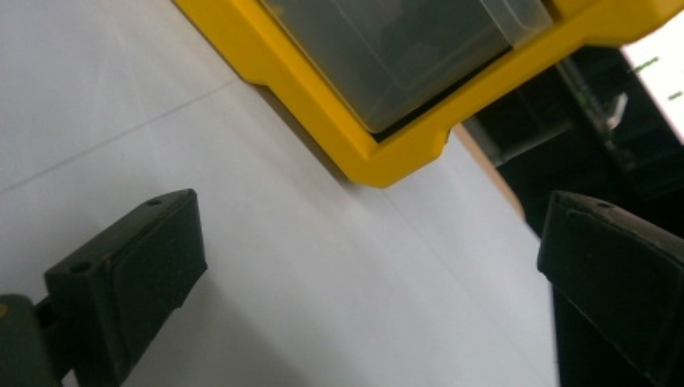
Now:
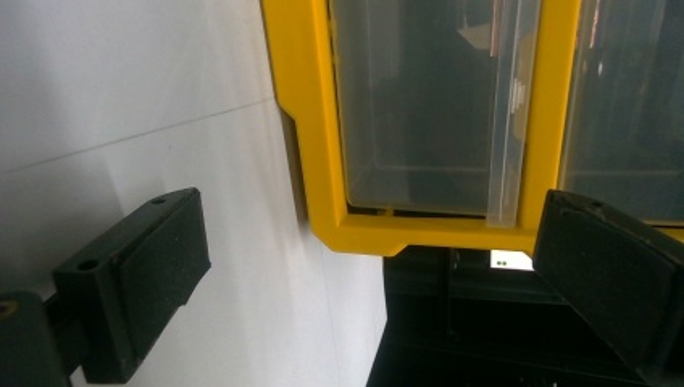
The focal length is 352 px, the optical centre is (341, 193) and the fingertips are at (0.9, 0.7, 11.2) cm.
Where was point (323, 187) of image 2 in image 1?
[330, 130]
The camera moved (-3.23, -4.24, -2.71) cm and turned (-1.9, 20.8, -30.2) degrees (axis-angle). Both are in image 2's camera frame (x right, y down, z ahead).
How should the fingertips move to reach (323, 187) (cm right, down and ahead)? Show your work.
In image 1: (330, 130)
Lens distortion: small
With the camera's turn undone = (330, 130) rotated by (1.9, -20.8, 30.2) degrees = (241, 83)
Disparity in y = 83 − 187 = -104 px
Pixels from centre = 83 − 193 = -110 px
Depth = (focal length × move down − pixels from centre × move ahead) ÷ disparity = (352 × (-4.24) − (-110) × (-2.71)) ÷ (-104) = (-1492.48 − 298.1) ÷ (-104) = -1790.58 ÷ (-104) = 17.2 cm
Right of the camera = (x − centre x) × depth ÷ focal length = (323 − 341) × 17.2 ÷ 352 = -0.9 cm
Down from the camera = (y − centre y) × depth ÷ focal length = (187 − 193) × 17.2 ÷ 352 = -0.3 cm
Offset = (right, down, depth) − fingertips = (-0.9, -0.3, 17.2) − (0.9, 0.7, 11.2) = (-1.8, -1.0, 6.0) cm
Between the fingers? no
